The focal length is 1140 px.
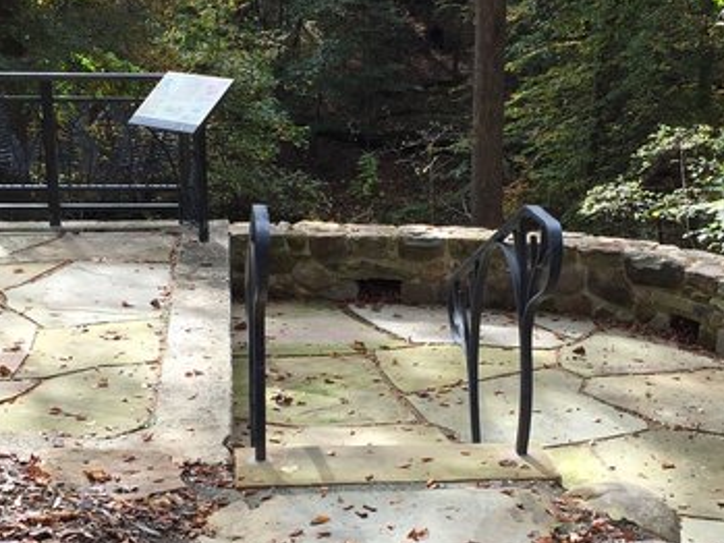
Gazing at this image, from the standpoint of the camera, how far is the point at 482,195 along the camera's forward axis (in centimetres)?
1219

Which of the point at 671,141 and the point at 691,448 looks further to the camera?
the point at 671,141

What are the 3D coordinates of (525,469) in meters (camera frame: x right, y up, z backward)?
(0.59, -0.72, -4.07)

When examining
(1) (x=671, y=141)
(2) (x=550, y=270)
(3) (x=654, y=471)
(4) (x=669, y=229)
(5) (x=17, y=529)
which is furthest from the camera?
(4) (x=669, y=229)

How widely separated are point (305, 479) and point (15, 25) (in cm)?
904

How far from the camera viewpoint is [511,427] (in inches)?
219

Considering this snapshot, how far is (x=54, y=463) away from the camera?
4.01 m

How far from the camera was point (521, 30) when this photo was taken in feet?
53.3

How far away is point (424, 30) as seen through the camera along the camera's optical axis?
70.1 ft

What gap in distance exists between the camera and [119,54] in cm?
1197

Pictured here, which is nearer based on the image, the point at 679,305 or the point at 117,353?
the point at 117,353

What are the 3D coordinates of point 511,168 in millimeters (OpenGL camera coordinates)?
(2275, 1535, -17501)

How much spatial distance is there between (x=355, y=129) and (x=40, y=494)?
16.5 metres

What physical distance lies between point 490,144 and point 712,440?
22.6 ft

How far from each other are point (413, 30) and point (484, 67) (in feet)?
28.7

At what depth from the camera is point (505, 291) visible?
25.6 feet

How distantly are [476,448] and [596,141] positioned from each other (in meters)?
10.5

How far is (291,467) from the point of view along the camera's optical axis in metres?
4.03

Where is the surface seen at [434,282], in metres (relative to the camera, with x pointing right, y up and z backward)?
(0.50, -0.08, -7.79)

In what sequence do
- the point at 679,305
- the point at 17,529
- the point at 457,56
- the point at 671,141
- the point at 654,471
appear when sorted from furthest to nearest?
the point at 457,56
the point at 671,141
the point at 679,305
the point at 654,471
the point at 17,529

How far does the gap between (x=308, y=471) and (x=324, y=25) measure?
15.8 meters

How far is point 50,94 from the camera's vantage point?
25.2 ft

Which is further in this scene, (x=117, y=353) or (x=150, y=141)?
(x=150, y=141)
